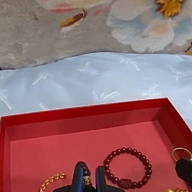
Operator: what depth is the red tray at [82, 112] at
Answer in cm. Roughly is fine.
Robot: That's 26 centimeters.
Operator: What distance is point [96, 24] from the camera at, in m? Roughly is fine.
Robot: Somewhere near 0.38 meters.
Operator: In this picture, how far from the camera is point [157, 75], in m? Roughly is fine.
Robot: 0.36 meters from the camera.
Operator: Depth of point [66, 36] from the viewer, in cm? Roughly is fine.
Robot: I'd estimate 39 centimeters.
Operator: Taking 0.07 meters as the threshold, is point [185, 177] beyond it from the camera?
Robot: Yes.
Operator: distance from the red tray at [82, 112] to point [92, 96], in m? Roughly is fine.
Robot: 0.06 meters
